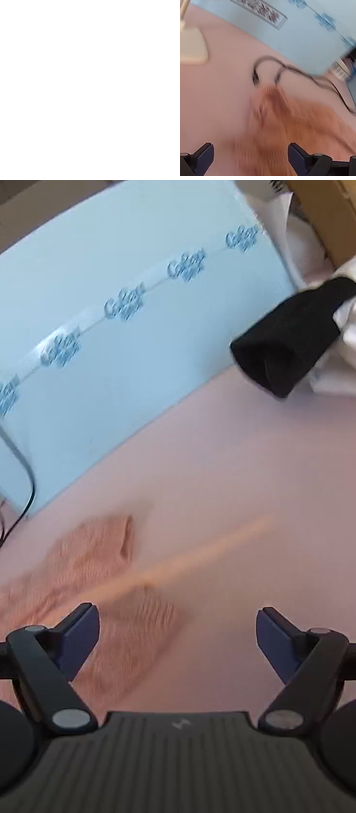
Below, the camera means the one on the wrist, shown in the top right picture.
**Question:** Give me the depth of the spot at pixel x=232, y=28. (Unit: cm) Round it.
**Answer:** 37 cm

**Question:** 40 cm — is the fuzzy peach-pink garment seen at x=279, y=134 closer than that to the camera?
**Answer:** yes

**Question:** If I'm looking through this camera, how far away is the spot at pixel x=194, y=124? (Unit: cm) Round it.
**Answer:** 18 cm

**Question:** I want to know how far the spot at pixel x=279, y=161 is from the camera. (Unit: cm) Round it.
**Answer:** 21 cm

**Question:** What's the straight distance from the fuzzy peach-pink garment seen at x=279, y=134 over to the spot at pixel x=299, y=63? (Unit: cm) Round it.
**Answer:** 25 cm

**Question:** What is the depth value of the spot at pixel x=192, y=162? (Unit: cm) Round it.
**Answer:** 9 cm

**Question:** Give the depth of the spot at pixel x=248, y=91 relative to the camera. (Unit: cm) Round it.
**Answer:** 27 cm

